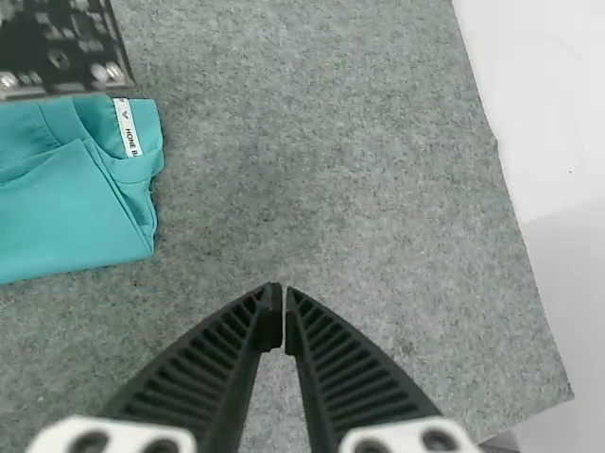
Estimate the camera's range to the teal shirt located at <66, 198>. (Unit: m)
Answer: 0.282
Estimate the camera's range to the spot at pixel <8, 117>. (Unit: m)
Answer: 0.274
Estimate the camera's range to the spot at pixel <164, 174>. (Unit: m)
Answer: 0.329
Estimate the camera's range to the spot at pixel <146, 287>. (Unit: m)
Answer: 0.304
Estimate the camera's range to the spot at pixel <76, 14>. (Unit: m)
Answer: 0.124
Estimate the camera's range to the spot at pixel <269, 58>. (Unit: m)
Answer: 0.398
